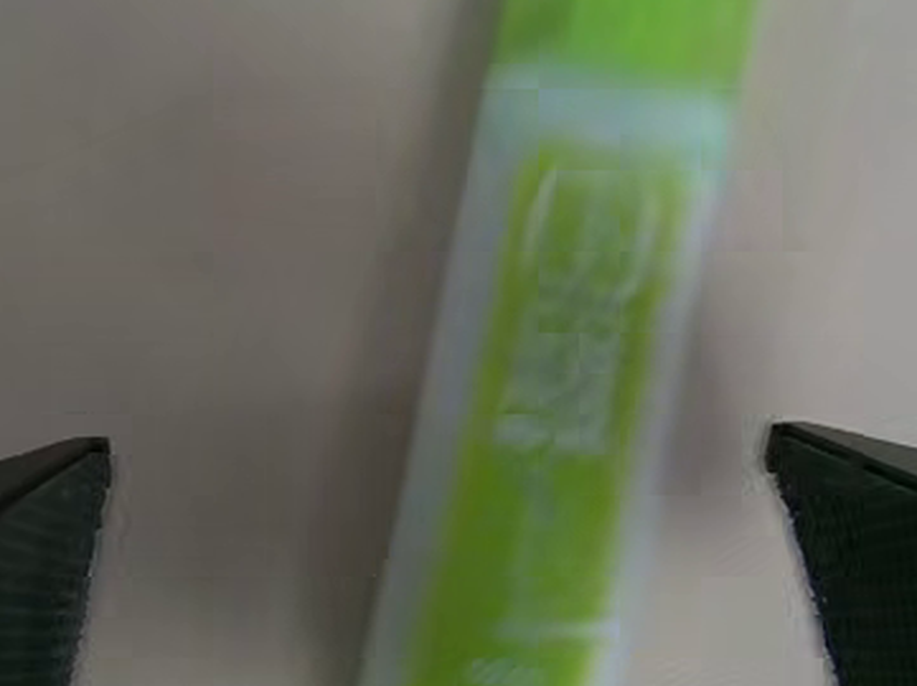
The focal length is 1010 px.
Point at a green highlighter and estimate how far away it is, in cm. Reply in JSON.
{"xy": [519, 552], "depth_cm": 10.4}
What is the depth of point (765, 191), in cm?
10.9
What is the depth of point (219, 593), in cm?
11.2
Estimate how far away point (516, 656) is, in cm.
10.3
